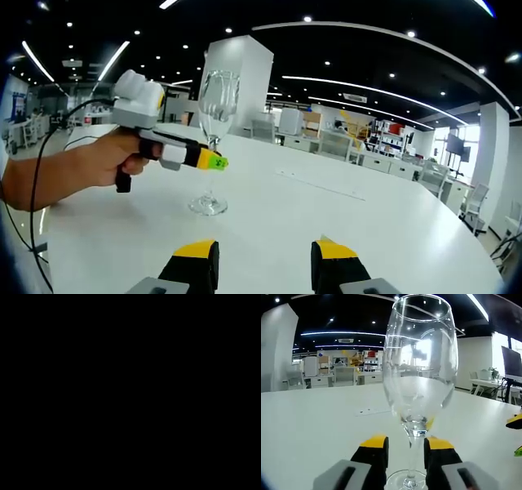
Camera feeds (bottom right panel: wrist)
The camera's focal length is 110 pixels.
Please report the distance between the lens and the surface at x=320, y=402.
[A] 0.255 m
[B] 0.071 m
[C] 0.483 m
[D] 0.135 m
C

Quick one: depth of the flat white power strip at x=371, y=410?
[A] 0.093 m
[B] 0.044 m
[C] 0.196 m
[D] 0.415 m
D

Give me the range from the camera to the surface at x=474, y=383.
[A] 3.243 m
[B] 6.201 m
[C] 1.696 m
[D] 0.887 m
C

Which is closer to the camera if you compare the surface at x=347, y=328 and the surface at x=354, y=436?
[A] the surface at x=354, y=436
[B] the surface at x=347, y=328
A

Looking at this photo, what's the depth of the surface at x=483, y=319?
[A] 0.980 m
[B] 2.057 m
B

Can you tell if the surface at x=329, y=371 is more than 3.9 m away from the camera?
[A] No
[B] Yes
A

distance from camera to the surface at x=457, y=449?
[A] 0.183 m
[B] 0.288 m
A

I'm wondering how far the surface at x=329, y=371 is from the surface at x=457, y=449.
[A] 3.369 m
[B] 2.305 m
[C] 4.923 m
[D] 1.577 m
A

